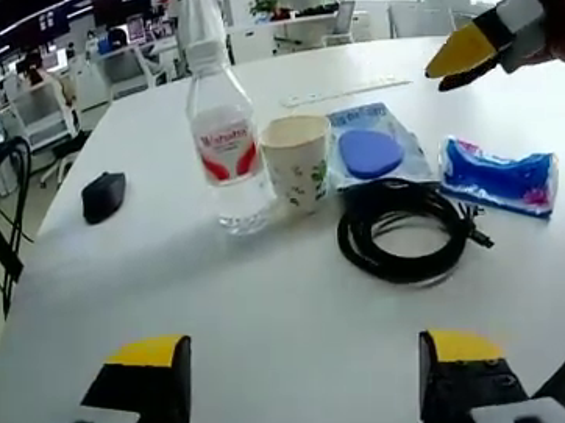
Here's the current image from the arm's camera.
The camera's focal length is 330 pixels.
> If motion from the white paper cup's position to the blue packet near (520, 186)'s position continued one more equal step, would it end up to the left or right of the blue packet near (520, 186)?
right
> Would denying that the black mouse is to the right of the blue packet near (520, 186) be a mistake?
no
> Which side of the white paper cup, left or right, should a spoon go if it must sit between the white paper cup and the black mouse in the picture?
left
